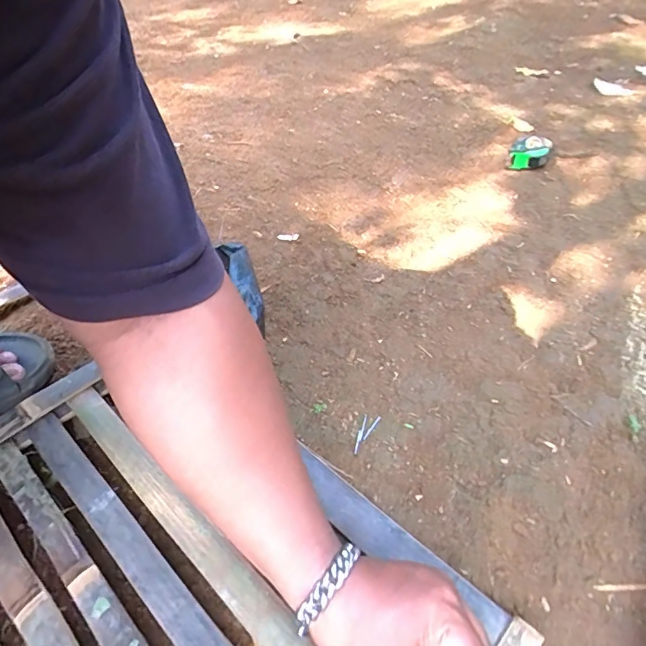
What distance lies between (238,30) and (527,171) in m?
1.252

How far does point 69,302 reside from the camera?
0.761 ft

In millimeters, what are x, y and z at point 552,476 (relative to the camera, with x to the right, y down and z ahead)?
(212, 142, 425)

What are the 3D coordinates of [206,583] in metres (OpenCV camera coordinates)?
(-0.093, 0.207, 0.366)

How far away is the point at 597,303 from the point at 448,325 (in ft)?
0.644

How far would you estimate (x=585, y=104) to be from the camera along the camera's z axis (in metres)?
1.014

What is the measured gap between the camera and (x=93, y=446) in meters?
0.450

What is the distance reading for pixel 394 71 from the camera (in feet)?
3.880

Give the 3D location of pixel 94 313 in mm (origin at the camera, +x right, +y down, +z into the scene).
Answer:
(-120, -5, 240)

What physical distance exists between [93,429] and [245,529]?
0.791 feet

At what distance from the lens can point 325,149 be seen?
0.940 meters

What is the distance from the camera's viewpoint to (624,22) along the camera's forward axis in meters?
1.286

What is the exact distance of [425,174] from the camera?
2.744 feet

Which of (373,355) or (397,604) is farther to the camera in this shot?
(373,355)

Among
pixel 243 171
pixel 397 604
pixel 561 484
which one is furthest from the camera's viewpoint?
pixel 243 171

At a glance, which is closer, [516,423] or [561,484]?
[561,484]

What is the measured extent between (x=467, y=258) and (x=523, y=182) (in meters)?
0.259

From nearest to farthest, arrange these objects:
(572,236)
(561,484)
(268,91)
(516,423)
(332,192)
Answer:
(561,484)
(516,423)
(572,236)
(332,192)
(268,91)

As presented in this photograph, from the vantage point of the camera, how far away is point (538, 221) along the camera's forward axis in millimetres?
713

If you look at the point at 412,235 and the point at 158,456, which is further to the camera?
the point at 412,235

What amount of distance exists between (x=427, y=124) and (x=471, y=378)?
71.3cm

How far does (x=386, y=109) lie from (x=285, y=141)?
9.70 inches

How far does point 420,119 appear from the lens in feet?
3.364
